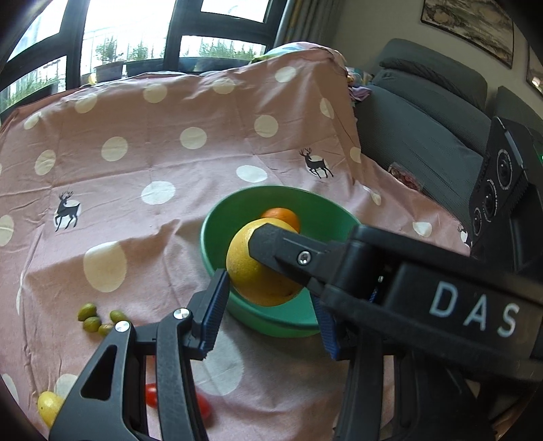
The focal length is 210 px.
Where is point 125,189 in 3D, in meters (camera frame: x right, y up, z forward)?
(-0.282, 0.063, 0.324)

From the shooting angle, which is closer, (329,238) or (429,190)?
(329,238)

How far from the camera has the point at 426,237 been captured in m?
0.442

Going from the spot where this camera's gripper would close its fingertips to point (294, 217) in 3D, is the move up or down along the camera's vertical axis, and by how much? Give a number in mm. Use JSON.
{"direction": "up", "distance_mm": 40}

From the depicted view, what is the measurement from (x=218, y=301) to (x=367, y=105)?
843 mm

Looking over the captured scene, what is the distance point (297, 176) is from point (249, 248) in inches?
16.33

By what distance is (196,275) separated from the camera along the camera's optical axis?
0.698 feet

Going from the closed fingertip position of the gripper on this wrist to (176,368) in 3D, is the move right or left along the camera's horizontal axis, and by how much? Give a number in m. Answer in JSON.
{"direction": "left", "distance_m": 0.029}

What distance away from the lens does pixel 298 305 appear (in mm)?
239

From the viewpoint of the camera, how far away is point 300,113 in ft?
1.727

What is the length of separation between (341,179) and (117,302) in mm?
549

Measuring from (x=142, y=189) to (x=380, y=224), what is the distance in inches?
19.99

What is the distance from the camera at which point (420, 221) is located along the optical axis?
1.607ft

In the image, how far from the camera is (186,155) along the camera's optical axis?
43.0cm

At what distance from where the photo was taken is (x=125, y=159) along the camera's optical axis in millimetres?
358

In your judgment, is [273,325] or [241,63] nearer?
[273,325]

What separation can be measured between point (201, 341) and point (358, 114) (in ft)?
2.702

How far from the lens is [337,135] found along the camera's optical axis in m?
0.541

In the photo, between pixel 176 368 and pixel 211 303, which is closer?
pixel 176 368

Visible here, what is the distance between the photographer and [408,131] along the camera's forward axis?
22.07 inches

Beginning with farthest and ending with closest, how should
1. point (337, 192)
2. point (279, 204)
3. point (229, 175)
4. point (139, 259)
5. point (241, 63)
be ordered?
point (241, 63) > point (337, 192) > point (229, 175) > point (279, 204) > point (139, 259)

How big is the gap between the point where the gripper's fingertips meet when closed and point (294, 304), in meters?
0.130

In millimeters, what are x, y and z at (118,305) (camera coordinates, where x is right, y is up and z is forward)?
(-185, -100, 186)

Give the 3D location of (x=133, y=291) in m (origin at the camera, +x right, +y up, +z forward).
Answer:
(-0.169, -0.085, 0.202)

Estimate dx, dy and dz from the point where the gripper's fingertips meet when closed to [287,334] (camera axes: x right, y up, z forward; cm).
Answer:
(1.4, -6.5, 3.6)

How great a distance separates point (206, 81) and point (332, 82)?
381 mm

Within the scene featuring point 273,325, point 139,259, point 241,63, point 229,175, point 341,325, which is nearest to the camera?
point 341,325
